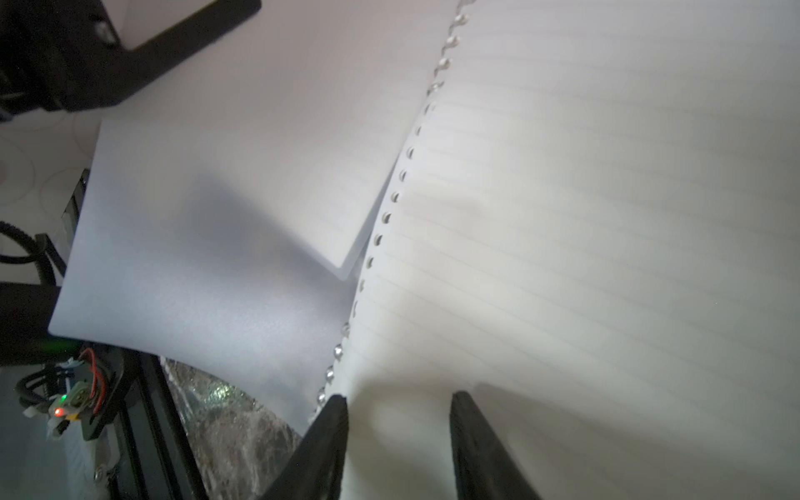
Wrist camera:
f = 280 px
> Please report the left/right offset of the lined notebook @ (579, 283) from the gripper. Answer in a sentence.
The lateral offset of the lined notebook @ (579, 283) from the gripper fingertips is 57 millimetres right.
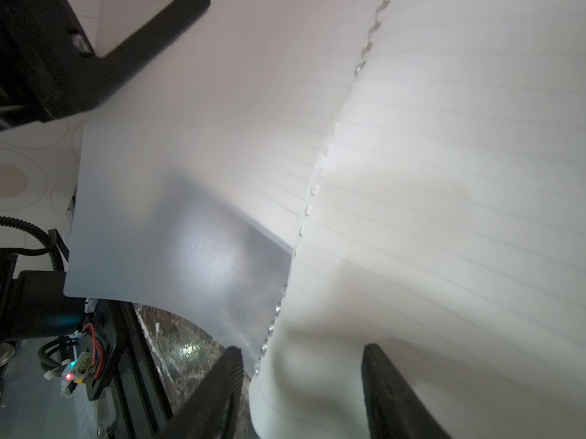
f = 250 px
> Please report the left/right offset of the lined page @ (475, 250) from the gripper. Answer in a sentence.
The lateral offset of the lined page @ (475, 250) from the gripper fingertips is 57 millimetres right.
